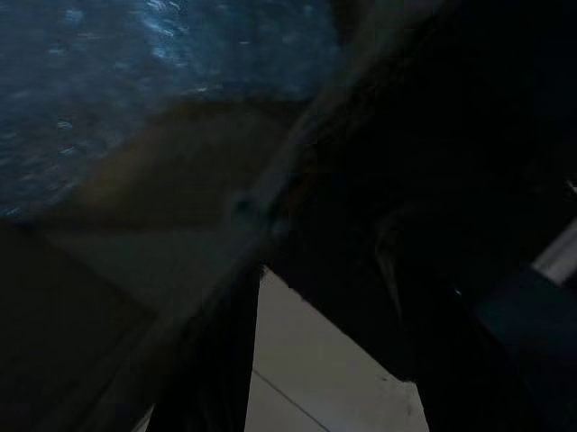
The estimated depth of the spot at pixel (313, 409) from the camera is 80.0 cm.
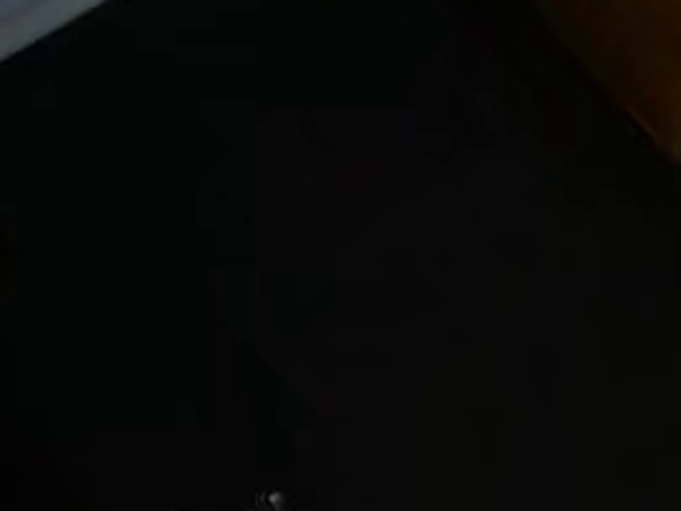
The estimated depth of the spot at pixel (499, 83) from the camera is 62.0 cm.
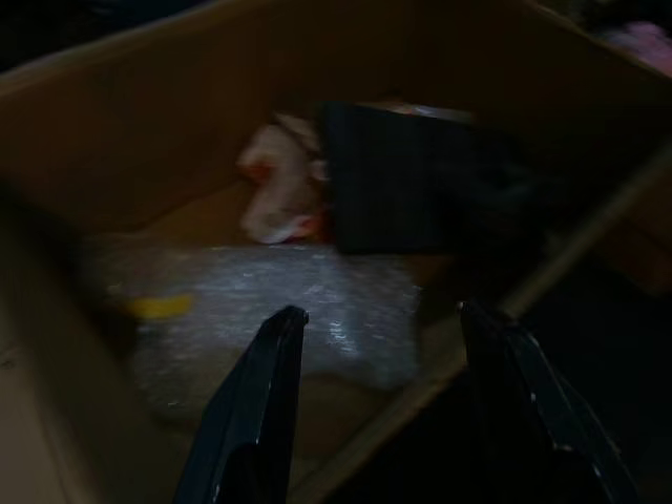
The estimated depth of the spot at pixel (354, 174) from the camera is 37.4 cm.
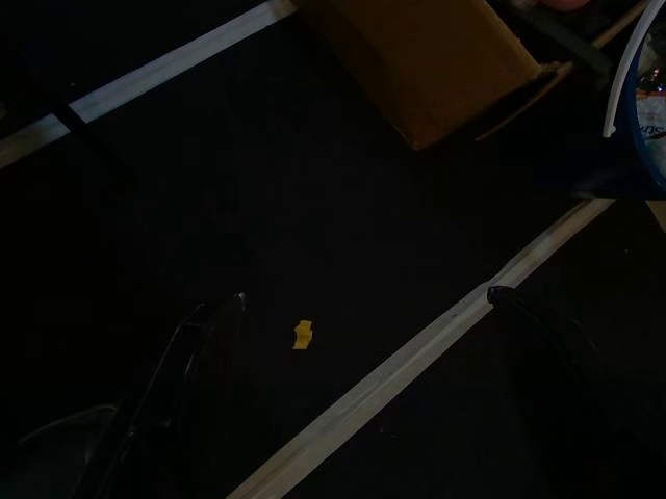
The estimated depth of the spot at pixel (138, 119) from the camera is 53.5 cm.
